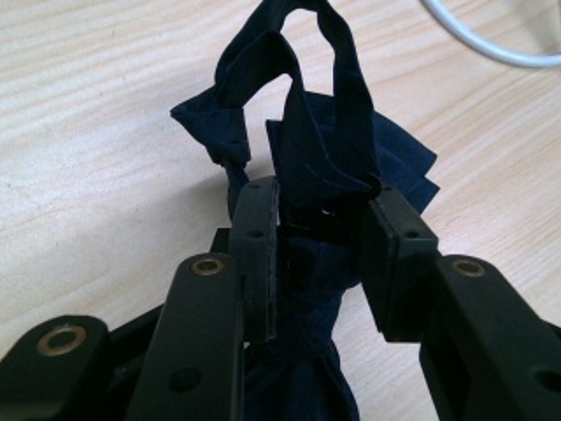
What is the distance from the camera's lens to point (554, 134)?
193 mm

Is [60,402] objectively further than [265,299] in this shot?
No

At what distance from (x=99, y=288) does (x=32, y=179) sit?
0.153 ft

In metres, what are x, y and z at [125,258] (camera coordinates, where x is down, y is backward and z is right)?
(0.018, -0.141, -0.057)

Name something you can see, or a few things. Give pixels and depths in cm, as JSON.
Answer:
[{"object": "dark cloth", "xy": [318, 149], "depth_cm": 10.0}]

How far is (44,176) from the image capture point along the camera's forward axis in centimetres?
14.1

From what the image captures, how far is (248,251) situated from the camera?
82 millimetres

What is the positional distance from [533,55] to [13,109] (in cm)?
24.3

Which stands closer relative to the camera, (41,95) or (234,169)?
(234,169)

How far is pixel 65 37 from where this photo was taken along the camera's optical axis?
15.3 cm

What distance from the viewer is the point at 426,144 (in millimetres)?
176

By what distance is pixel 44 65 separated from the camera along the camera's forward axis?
0.489 feet

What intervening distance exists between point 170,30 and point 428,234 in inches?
5.50

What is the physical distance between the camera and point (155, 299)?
0.461 ft

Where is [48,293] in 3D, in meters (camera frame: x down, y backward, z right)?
(0.029, -0.134, -0.081)

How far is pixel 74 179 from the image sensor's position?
14.3 centimetres

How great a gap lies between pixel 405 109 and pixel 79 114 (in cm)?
14.0

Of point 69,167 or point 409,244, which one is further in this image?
point 69,167
